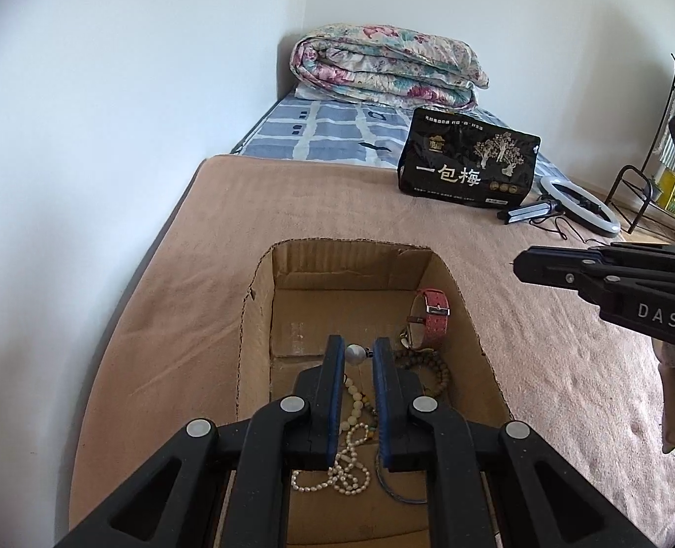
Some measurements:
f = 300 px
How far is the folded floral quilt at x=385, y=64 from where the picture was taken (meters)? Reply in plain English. The depth of the folded floral quilt at x=385, y=64 is 0.878 meters.
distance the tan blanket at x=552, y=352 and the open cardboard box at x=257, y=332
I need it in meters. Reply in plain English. The tan blanket at x=552, y=352 and the open cardboard box at x=257, y=332 are 0.315 meters apart.
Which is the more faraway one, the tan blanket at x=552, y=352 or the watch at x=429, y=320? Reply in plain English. Seen from the camera, of the tan blanket at x=552, y=352 and the watch at x=429, y=320 the further one is the tan blanket.
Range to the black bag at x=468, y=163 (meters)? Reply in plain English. The distance between the lens and the black bag at x=468, y=163 is 0.436 meters.
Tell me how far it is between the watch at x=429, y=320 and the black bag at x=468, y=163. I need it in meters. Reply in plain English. Straight-line distance, the watch at x=429, y=320 to the black bag at x=468, y=163: 0.330 meters.
